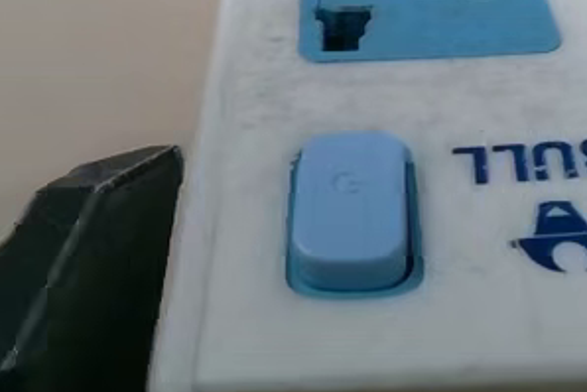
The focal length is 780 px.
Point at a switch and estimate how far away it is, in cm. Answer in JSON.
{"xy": [351, 205], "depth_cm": 7.0}
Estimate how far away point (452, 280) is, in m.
0.068
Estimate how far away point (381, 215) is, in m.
0.069
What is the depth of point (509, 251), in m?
0.070
